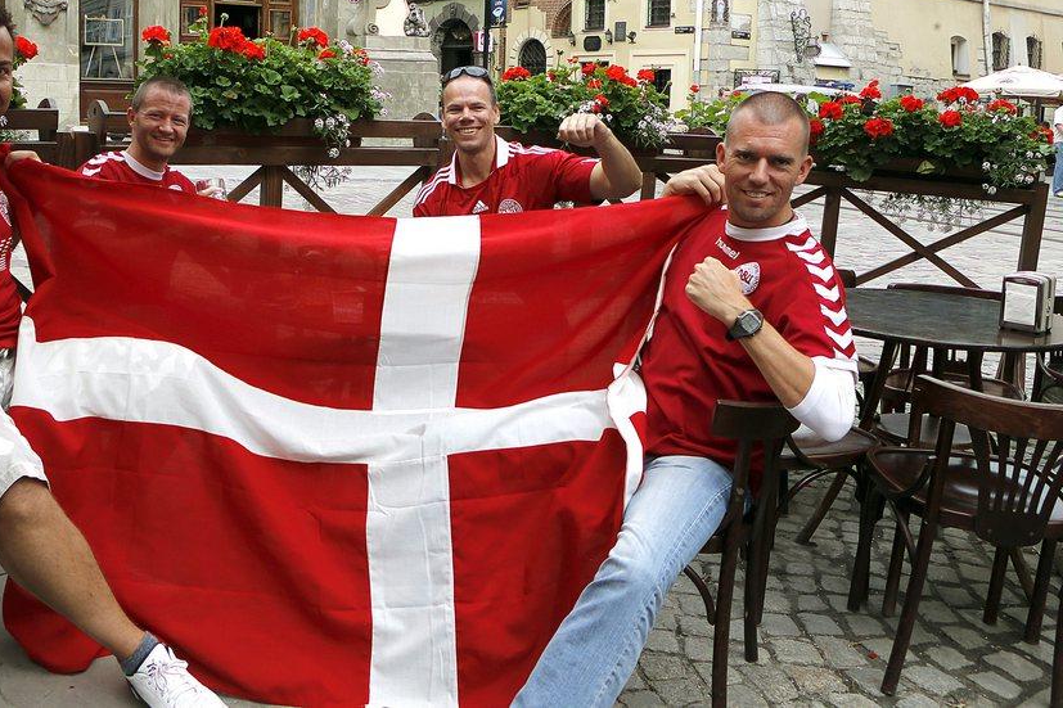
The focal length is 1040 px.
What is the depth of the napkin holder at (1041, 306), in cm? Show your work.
Opposite edges: (1035, 271), (1035, 333)
Physical size ~ 23.3 cm
Apparent size = 333 - 271 = 62 px
Distance from the camera = focal length * physical size / apparent size = 1040 * 23.3 / 62 = 390.8 cm
